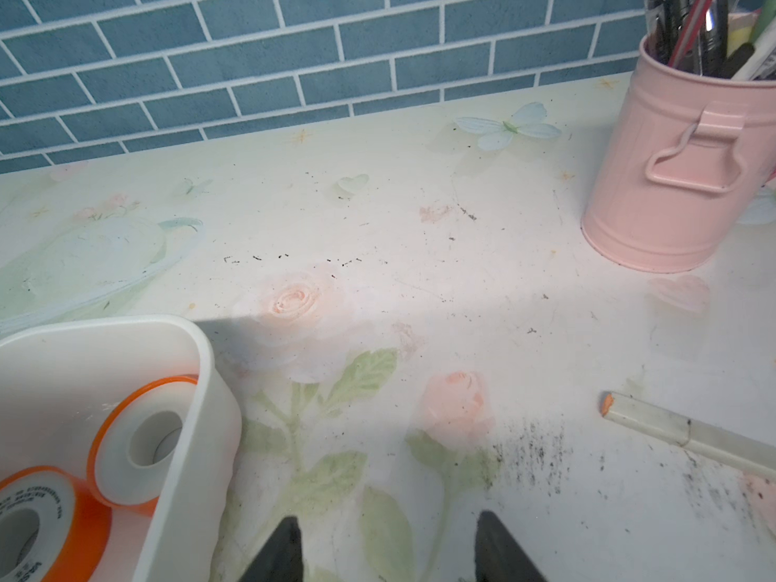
> If the gripper were to line up with the pink cup, would it shift left or right?
right
> Along the gripper's pointing direction, would the pink cup lie beyond a 220 millimetres advance?
no
> In the tool frame, where vertically is the pink cup compared with the gripper's line of pointing?
89 millimetres up
